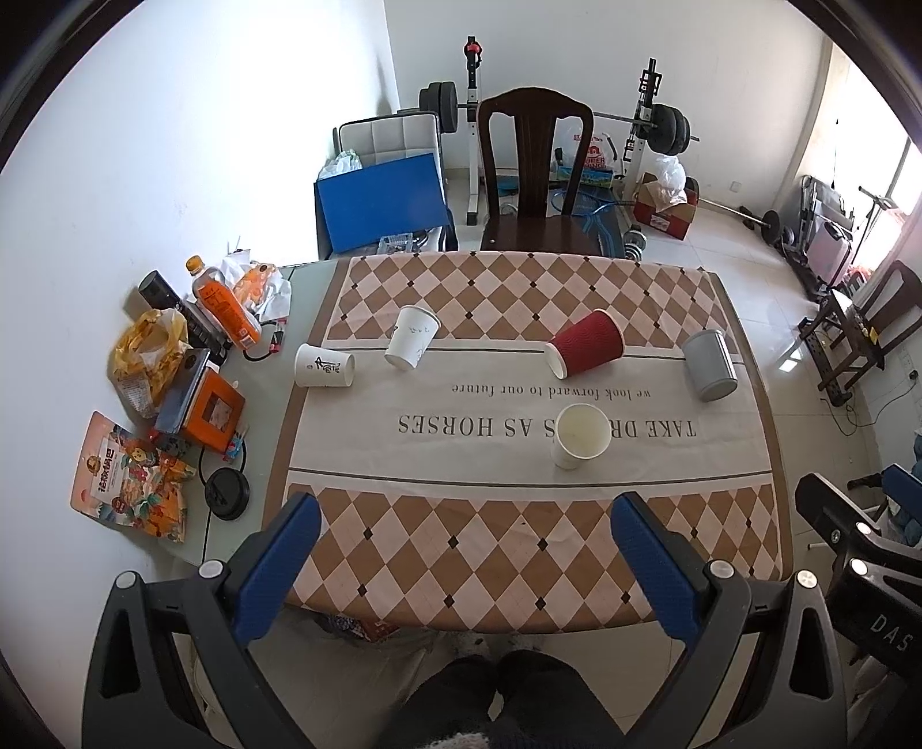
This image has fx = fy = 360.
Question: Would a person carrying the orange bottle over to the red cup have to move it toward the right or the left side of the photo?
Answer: right

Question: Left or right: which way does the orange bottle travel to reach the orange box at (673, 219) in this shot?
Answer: right

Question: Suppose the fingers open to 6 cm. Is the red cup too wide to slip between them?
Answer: Yes

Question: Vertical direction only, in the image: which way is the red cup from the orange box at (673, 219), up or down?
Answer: down

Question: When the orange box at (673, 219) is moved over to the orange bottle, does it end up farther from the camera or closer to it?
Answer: closer

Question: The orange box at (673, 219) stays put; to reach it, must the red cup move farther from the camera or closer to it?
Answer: farther

